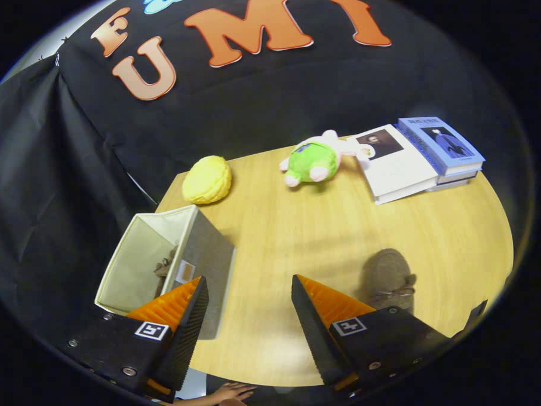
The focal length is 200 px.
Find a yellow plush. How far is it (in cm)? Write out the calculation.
Position in the image: (206, 179)
Edge pixels: (181, 187), (232, 174)
Apparent span = sqrt((232 - 181)^2 + (187 - 174)^2) = 53 px
True span: about 15.6 cm
Depth = focal length * true span / apparent span = 200 * 15.6 / 53 = 58.9 cm
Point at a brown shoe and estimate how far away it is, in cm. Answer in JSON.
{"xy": [389, 277], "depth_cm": 20.2}
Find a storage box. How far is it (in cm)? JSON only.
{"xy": [176, 263], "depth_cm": 24.4}
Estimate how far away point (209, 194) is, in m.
0.544
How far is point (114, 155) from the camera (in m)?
0.803
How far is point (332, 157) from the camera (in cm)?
40.2
